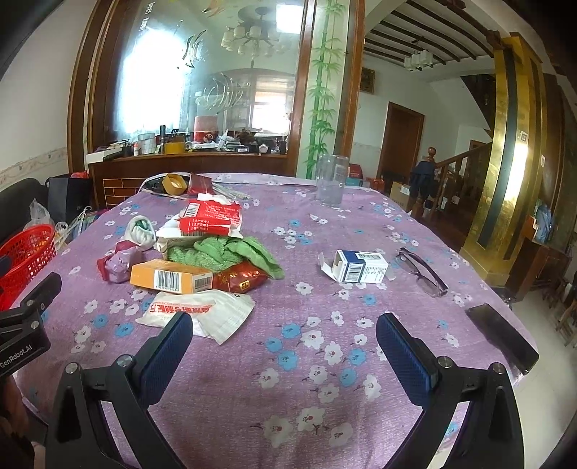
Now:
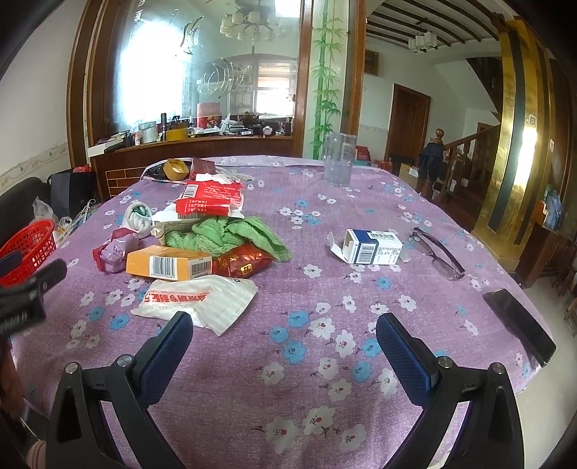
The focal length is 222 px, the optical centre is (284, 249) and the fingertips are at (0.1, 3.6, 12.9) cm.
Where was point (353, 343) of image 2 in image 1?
[341, 353]
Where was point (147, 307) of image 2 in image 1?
[152, 317]
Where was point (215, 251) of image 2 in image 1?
[216, 268]
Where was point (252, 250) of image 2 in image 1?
[249, 268]
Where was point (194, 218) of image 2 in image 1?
[196, 236]
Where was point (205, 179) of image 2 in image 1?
[206, 199]
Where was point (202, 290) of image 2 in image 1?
[205, 303]
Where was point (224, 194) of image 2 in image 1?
[224, 214]
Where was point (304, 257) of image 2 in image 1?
[296, 275]
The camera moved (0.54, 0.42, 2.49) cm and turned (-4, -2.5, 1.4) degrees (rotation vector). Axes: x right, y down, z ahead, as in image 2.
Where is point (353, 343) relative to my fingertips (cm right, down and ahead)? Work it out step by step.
Same point in image 1: (341, 353)
Lens distortion: too large to triangulate
Estimated depth ≈ 18.2 cm
Right of the camera ≈ 6.3 cm
Down from the camera ≈ 8.6 cm
From the fingertips = (right, down, depth) − fingertips = (6.3, 8.6, 18.2) − (0.1, 3.6, 12.9) = (6.2, 5.0, 5.3) cm
If I closed now, would that point be between the fingertips? no
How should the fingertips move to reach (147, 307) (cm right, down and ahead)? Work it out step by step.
Same point in image 1: (152, 317)
Lens distortion: large, but it mostly cancels out here
Without the rotation = (152, 317) rotated by (4, 2.5, -1.4) degrees = (169, 302)
Disparity in x = 169 − 147 = 22 px
Pixels from centre = 169 − 284 = -115 px
Depth = (focal length × move right − pixels from centre × move ahead) / disparity = (222 × 0.54 − (-115) × 2.49) / 22 = (119.88 − (-286.35)) / 22 = 406.23 / 22 = 18.5 cm
Right of the camera ≈ -13.7 cm
Down from the camera ≈ 5.8 cm
From the fingertips = (right, down, depth) − fingertips = (-13.7, 5.8, 18.5) − (0.1, 3.6, 12.9) = (-13.8, 2.2, 5.6) cm
If I closed now, would that point be between the fingertips? no
